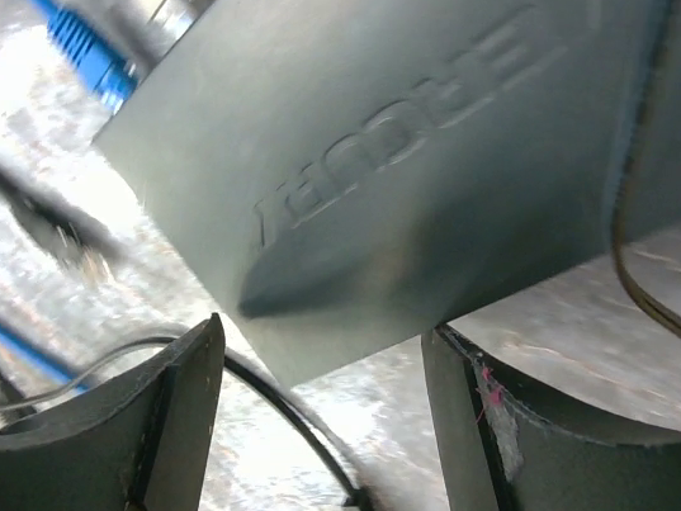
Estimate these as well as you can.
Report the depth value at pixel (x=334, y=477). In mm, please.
212 millimetres
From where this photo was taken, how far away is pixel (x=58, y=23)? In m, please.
0.149 metres
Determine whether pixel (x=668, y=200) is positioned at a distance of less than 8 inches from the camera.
yes
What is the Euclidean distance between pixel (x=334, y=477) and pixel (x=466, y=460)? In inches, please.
4.8 inches
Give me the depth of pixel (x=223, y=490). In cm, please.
24.6 centimetres
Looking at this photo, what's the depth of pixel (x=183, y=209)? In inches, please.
5.6 inches
